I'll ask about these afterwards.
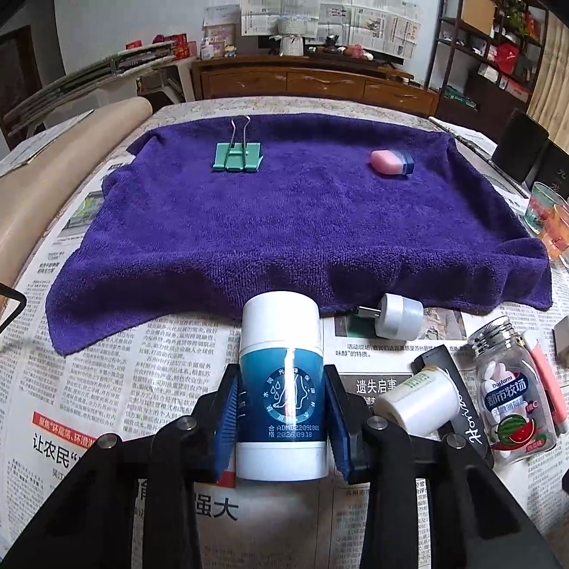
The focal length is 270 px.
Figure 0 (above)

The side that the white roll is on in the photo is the right.
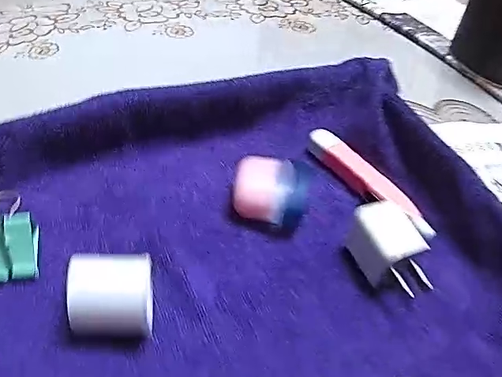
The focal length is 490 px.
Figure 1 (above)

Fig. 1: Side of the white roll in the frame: left.
